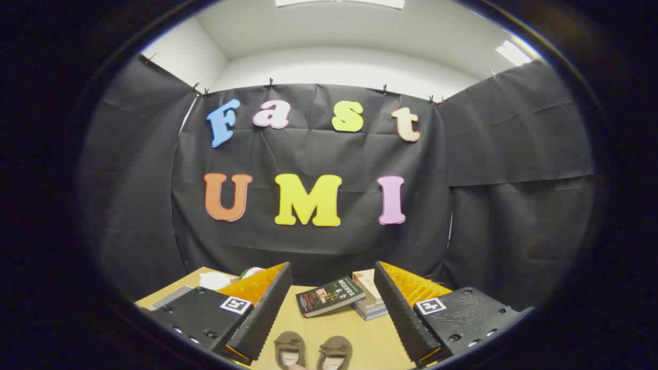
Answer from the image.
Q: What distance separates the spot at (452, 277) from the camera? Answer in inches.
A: Somewhere near 27.5 in.
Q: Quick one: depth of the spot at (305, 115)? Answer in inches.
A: I'd say 39.8 in.
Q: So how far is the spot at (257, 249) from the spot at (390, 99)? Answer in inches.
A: They're about 55.9 in apart.
